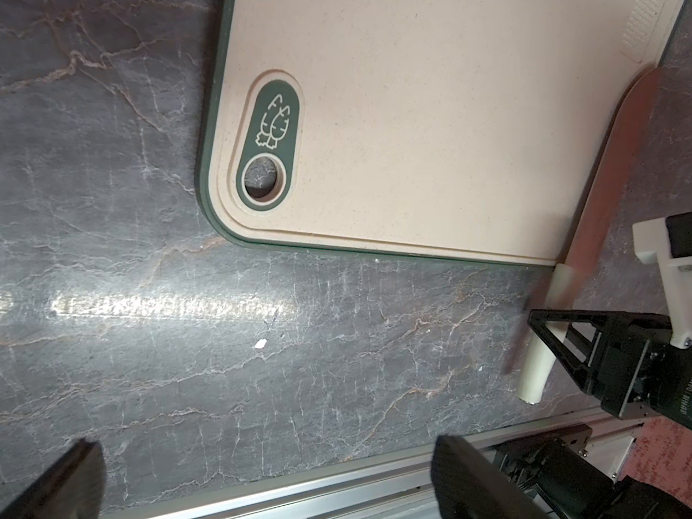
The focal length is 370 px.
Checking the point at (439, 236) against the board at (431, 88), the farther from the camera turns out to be the point at (439, 236).
